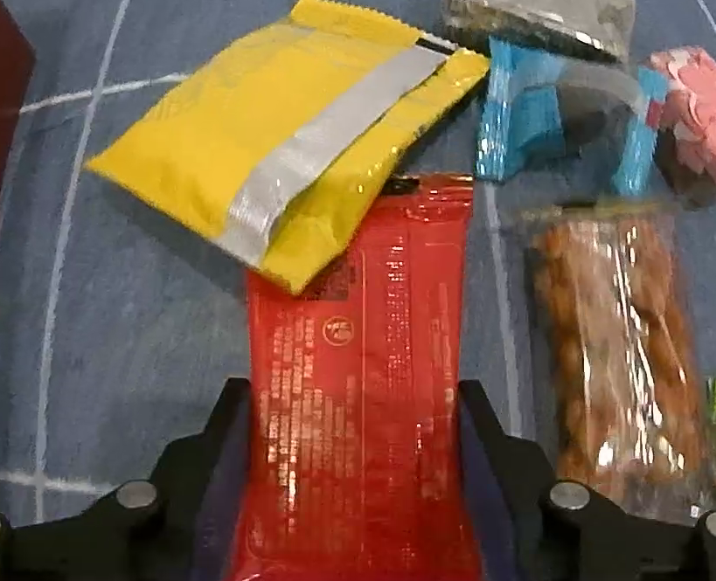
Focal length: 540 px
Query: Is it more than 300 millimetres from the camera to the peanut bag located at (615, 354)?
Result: no
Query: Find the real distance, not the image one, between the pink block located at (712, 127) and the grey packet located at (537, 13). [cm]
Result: That's roughly 6.4 centimetres.
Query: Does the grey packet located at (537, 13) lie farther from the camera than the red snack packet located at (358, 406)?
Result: yes
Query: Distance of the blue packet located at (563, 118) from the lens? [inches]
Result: About 5.1 inches.
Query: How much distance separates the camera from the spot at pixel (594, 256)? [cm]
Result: It's about 12.2 centimetres away.
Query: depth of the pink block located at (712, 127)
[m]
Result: Approximately 0.131 metres.
